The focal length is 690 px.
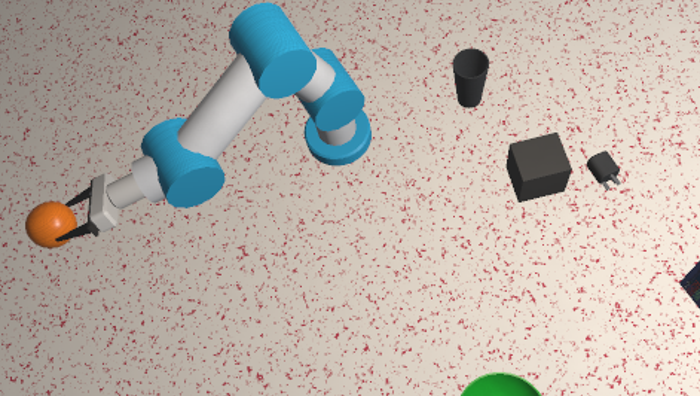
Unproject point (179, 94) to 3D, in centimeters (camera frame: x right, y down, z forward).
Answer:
(-35.7, -21.5, 147.3)

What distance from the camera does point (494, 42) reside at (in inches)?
56.19

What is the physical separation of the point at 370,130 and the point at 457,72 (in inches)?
7.85

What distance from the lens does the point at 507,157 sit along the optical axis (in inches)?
49.85

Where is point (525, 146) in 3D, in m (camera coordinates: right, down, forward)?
(0.309, -0.090, 1.217)

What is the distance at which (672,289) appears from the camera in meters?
1.159

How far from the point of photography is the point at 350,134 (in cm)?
131.7

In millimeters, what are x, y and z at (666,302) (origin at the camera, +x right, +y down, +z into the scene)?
(536, 177, 1151)

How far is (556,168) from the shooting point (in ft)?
3.905

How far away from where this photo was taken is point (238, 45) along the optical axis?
3.496ft

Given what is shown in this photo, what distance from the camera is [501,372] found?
110.1cm

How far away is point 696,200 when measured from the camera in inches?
48.14

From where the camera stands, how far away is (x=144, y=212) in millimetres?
1361
